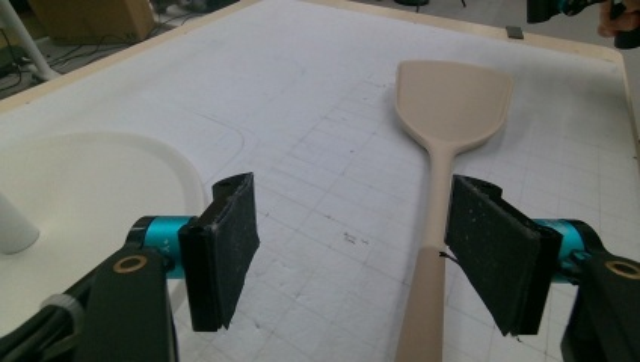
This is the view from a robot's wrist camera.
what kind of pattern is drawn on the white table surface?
faint grid lines
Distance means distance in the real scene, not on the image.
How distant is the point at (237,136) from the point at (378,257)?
approximately 0.155 meters
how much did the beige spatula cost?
i can't tell its price from the photo.
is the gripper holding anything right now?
no, its jaws are open with nothing gripped between them.
